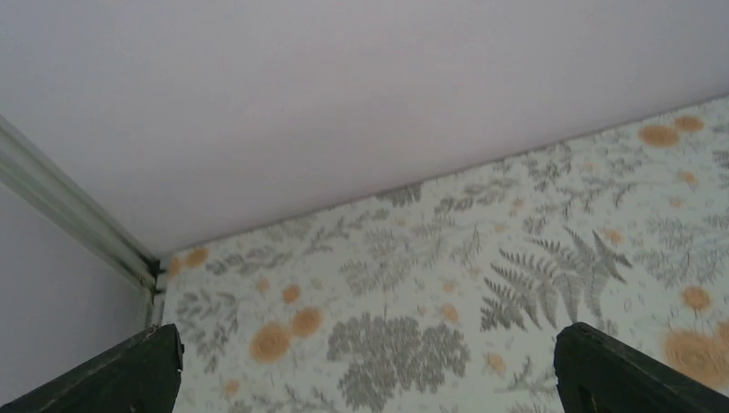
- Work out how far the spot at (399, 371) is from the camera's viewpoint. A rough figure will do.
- Around 35 centimeters
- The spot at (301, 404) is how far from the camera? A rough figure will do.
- Around 35 centimeters
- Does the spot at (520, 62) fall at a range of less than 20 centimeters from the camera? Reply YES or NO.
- NO
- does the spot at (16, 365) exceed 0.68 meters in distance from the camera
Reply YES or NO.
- NO
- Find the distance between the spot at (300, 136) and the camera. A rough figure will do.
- Around 42 centimeters
